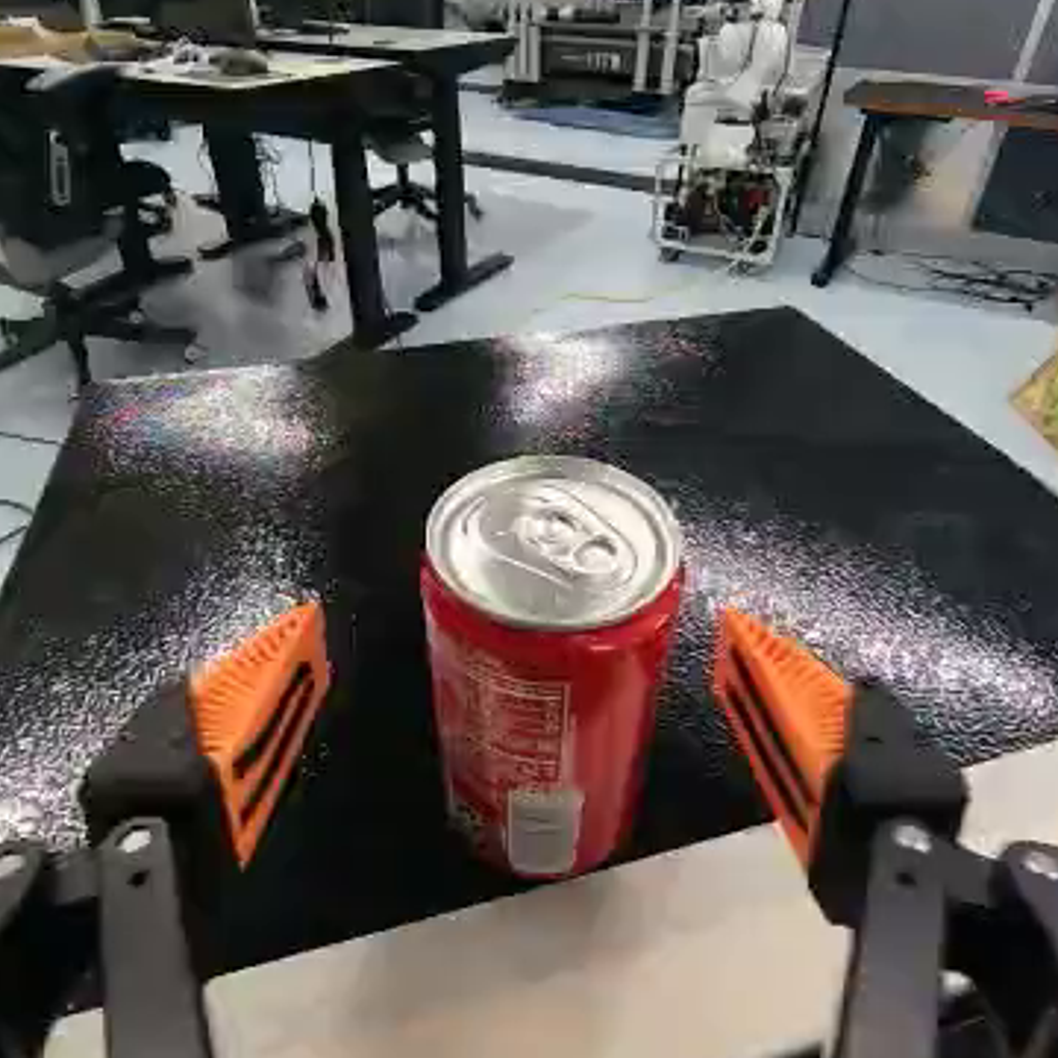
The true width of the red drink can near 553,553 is 5 cm.
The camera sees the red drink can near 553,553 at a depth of 15 cm.
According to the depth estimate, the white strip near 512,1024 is 16 cm from the camera.
